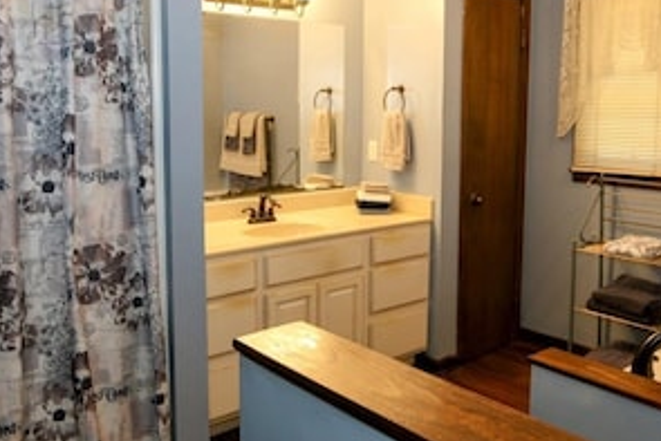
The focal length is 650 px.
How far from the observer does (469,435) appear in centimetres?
94

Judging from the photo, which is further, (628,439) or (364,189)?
(364,189)

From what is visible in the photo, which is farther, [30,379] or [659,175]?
[659,175]

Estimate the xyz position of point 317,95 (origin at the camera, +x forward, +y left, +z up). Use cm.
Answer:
(351, 7, 70)

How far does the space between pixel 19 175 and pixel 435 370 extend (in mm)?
2369

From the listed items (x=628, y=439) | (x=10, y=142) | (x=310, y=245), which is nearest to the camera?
(x=628, y=439)

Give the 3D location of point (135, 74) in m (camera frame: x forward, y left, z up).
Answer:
(2.05, 0.62, 0.47)

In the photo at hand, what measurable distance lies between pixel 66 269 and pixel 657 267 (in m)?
2.72

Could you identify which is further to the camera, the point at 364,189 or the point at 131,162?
the point at 364,189

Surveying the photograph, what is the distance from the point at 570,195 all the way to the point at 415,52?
3.94ft

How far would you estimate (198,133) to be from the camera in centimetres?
215

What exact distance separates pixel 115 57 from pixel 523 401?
2419mm

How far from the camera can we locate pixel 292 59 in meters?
3.40

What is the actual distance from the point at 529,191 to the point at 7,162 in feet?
9.40

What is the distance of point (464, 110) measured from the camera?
133 inches

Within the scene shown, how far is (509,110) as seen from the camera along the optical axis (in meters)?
3.64

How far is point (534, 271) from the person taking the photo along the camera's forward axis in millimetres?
3863

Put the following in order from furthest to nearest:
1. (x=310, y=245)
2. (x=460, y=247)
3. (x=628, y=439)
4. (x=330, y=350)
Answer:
(x=460, y=247) > (x=310, y=245) > (x=628, y=439) > (x=330, y=350)

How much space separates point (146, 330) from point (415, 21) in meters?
2.12

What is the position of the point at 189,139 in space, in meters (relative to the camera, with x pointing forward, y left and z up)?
(2.13, 0.46, 0.27)

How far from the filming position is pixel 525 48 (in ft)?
12.0

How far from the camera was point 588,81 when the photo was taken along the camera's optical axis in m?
3.43

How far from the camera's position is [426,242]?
3411mm
